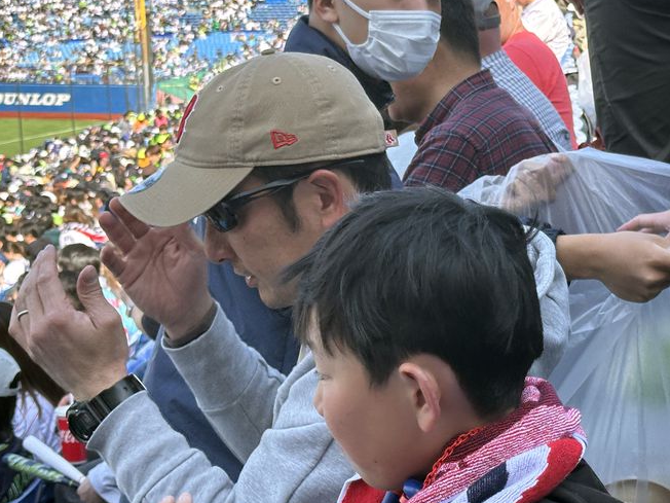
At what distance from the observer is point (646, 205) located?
2082 millimetres

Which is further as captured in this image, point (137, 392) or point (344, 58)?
point (344, 58)

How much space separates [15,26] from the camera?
4026 cm

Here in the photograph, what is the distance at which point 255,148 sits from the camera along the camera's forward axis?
1854mm

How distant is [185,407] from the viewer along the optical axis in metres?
2.13

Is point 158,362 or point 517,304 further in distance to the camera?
point 158,362

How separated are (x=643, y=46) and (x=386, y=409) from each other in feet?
5.62

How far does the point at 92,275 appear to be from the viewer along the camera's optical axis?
187cm

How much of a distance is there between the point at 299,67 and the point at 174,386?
24.2 inches

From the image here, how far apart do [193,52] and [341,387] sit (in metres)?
37.3

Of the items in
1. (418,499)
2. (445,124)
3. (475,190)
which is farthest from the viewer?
(445,124)

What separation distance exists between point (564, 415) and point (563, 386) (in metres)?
0.64

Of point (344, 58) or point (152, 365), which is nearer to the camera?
point (152, 365)

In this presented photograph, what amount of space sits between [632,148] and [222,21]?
38.2 m

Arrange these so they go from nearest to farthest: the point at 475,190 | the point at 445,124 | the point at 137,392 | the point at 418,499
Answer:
the point at 418,499, the point at 137,392, the point at 475,190, the point at 445,124

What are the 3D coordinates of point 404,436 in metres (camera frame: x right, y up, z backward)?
(0.07, -0.20, -1.28)

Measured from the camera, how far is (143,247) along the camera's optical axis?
1.95 m

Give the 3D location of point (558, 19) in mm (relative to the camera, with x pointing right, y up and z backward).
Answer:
(1537, 1600, -8171)

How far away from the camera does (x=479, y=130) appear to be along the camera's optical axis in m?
2.66

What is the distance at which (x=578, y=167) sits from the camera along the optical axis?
2.10 meters

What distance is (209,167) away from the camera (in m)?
1.87

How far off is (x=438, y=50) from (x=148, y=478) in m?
1.60

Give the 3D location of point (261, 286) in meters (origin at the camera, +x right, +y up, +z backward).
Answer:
(-0.12, -0.06, -1.90)
